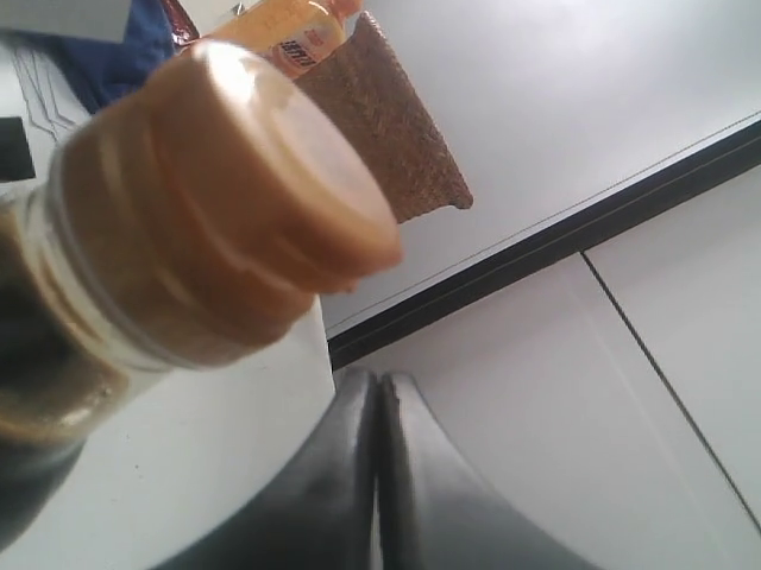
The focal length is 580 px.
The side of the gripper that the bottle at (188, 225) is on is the left.
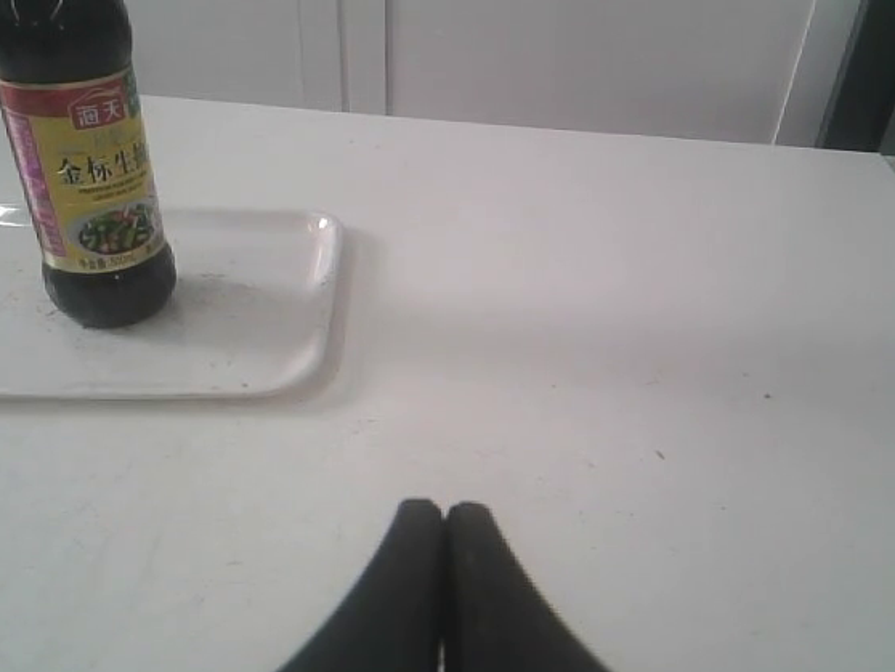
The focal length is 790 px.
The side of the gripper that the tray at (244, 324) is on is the left.
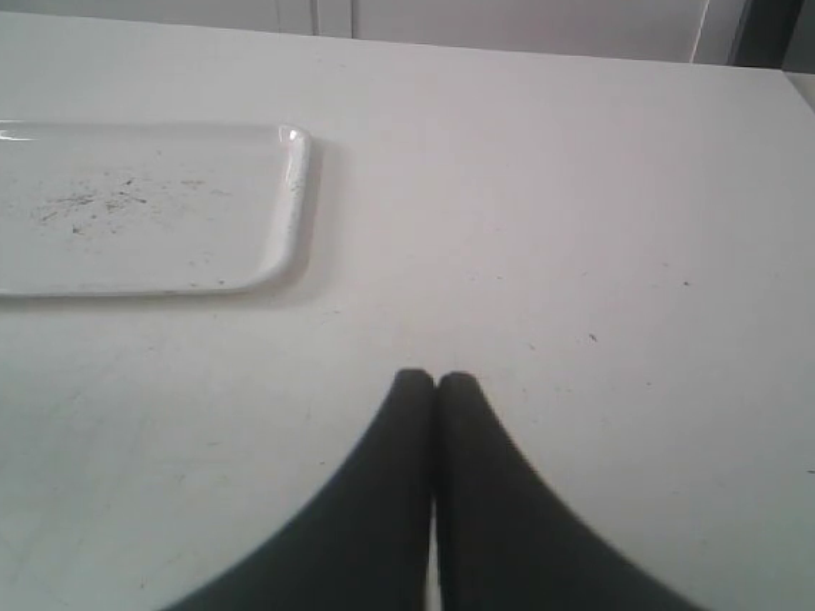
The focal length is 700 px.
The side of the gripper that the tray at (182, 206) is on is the left.
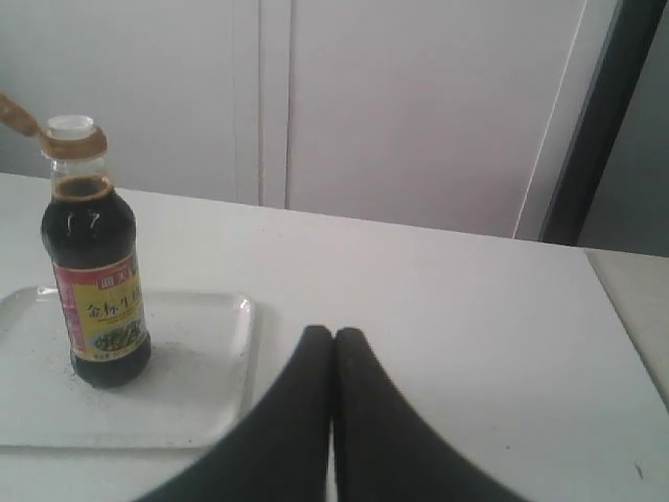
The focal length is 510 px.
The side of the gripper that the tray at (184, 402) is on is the left.
